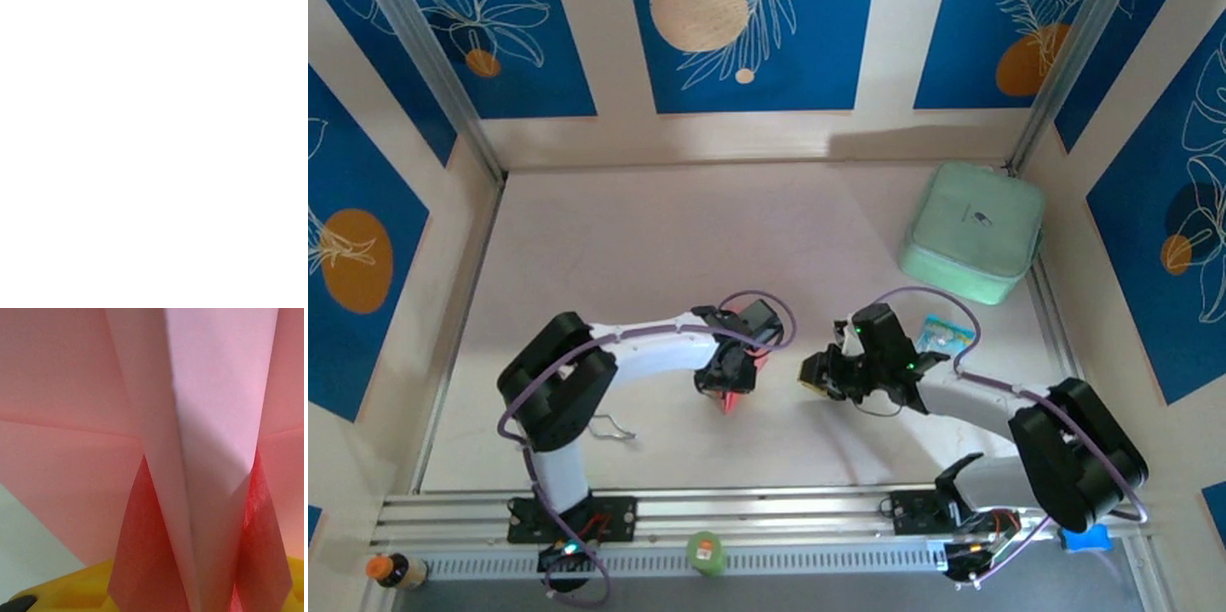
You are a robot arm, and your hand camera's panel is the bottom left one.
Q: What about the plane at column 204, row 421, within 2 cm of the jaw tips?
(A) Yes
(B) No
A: B
